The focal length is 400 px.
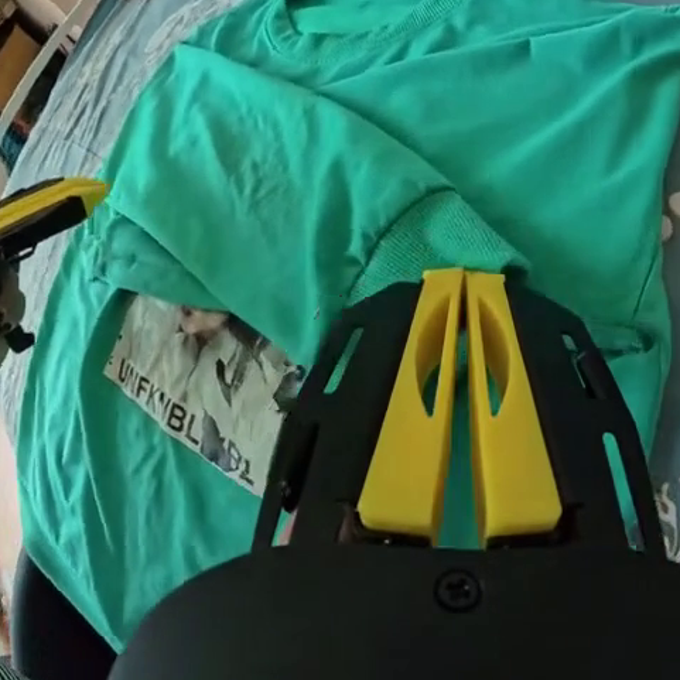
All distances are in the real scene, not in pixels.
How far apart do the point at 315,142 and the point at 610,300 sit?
0.238 metres

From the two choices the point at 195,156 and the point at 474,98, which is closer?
the point at 474,98

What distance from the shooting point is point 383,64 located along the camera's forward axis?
28.1 cm

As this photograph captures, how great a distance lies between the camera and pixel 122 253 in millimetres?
398

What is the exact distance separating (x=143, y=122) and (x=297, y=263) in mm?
358

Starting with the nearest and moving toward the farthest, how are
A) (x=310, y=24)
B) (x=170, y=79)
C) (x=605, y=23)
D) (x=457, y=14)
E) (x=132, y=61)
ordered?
(x=605, y=23) → (x=457, y=14) → (x=310, y=24) → (x=170, y=79) → (x=132, y=61)

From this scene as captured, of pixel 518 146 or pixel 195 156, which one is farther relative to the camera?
pixel 195 156

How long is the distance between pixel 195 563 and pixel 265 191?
0.297 m

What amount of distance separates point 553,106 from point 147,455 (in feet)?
1.379

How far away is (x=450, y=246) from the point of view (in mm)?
198

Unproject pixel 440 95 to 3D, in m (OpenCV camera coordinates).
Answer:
(0.064, -0.175, 0.243)

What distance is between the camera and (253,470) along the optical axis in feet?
0.903

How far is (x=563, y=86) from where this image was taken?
19.5 cm

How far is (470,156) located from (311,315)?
0.471 feet

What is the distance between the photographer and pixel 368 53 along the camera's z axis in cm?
29.1

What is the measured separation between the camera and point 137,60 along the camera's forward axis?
1.930 feet

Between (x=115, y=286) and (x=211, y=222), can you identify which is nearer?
(x=211, y=222)

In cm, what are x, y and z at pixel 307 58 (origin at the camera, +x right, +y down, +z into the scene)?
(-4.7, -26.4, 32.7)

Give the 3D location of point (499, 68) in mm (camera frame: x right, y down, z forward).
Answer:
(103, -192, 221)

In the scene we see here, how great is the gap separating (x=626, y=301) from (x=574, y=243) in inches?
1.71

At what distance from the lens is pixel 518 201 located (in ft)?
0.664

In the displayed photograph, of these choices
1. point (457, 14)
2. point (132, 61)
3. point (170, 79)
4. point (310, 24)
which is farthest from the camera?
point (132, 61)

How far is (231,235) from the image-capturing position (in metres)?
0.312
